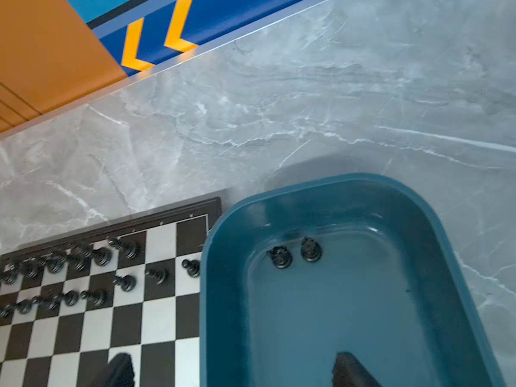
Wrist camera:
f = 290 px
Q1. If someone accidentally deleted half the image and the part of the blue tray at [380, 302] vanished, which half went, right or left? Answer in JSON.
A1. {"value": "right"}

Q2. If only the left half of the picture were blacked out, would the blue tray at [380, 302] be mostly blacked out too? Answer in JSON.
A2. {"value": "no"}

